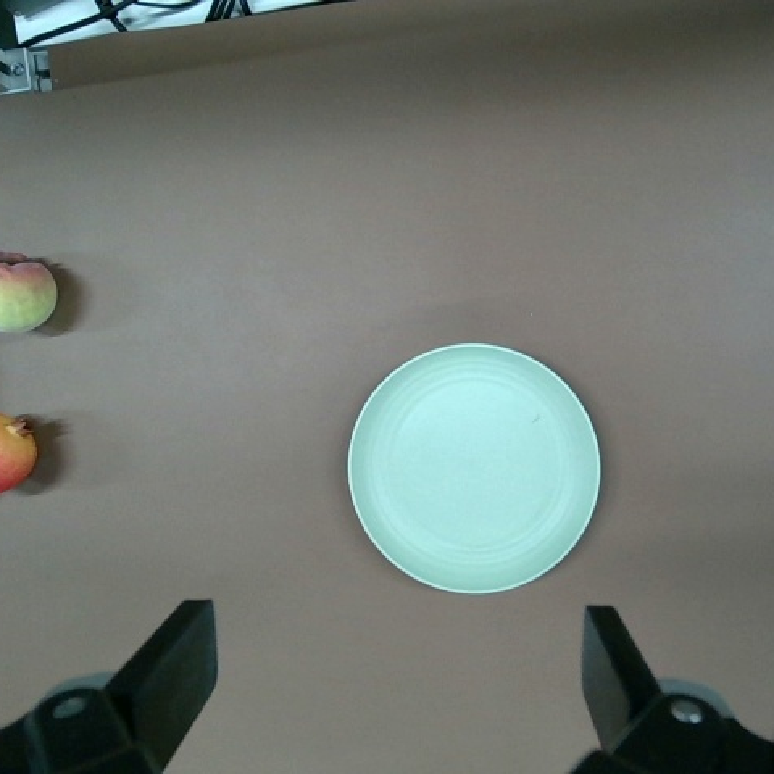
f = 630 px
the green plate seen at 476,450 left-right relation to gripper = Right.
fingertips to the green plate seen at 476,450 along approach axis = 41.1 centimeters.
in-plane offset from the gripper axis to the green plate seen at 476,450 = Right 4.3 centimeters and down 4.5 centimeters.
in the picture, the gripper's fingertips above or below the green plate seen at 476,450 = Below.
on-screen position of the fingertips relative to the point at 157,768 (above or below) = Above.
